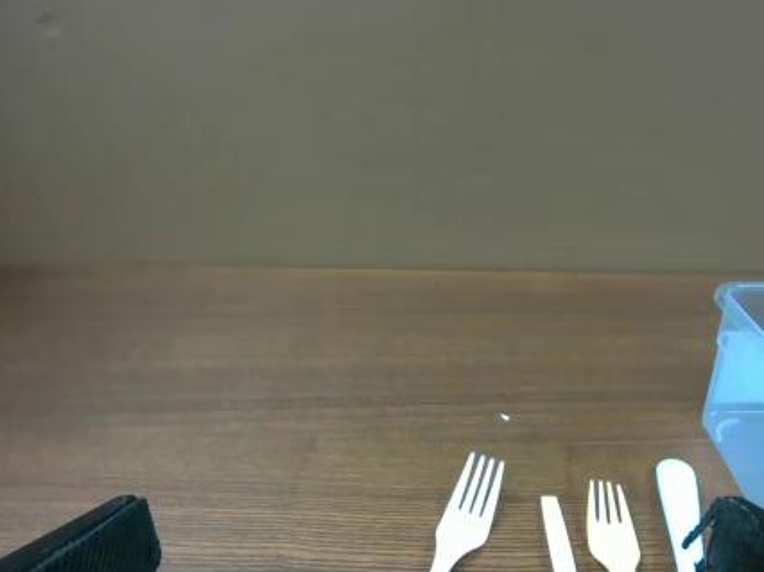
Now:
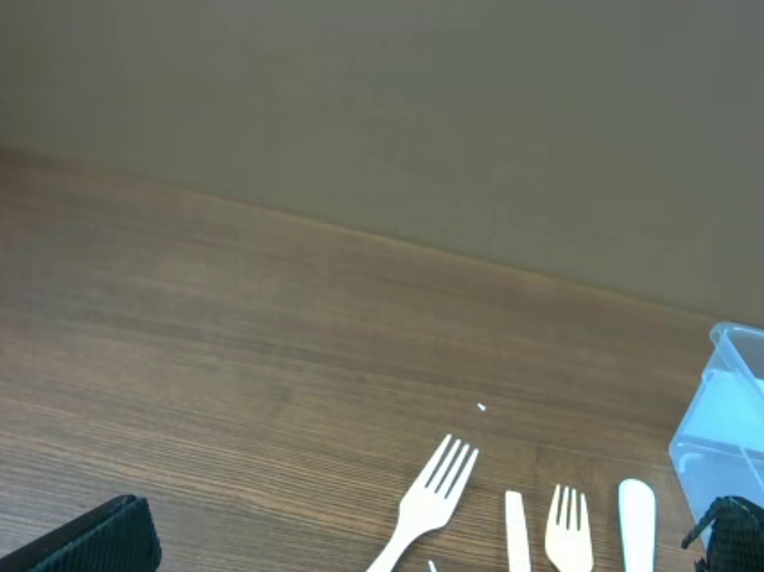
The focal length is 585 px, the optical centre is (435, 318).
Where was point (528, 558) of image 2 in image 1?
[572, 561]
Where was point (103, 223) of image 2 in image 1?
[116, 316]
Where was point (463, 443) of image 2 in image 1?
[488, 458]
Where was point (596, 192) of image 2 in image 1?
[581, 180]
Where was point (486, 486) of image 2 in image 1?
[521, 496]
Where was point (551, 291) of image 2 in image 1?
[559, 286]
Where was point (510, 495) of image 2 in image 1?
[545, 501]
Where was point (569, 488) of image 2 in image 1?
[603, 481]
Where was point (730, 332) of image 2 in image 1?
[735, 291]
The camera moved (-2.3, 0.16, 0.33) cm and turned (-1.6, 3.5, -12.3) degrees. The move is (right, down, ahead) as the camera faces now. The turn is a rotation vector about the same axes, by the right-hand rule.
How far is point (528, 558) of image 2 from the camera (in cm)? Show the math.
In image 1: (572, 561)
Lens distortion: small
With the camera's turn undone = (572, 561) rotated by (1.6, -3.5, 12.3) degrees = (482, 559)
Disparity in x = 482 − 528 = -46 px
Pixels from centre = 482 − 435 = 47 px
Depth = (focal length × move right − pixels from centre × move ahead) / disparity = (585 × (-2.3) − 47 × 0.33) / (-46) = (-1345.5 − 15.51) / (-46) = -1361.01 / (-46) = 29.6 cm
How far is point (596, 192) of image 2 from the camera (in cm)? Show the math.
In image 1: (581, 180)
Lens distortion: small
With the camera's turn undone = (581, 180) rotated by (1.6, -3.5, 12.3) degrees = (572, 195)
Disparity in x = 572 − 596 = -24 px
Pixels from centre = 572 − 435 = 137 px
Depth = (focal length × move right − pixels from centre × move ahead) / disparity = (585 × (-2.3) − 137 × 0.33) / (-24) = (-1345.5 − 45.21) / (-24) = -1390.71 / (-24) = 57.9 cm
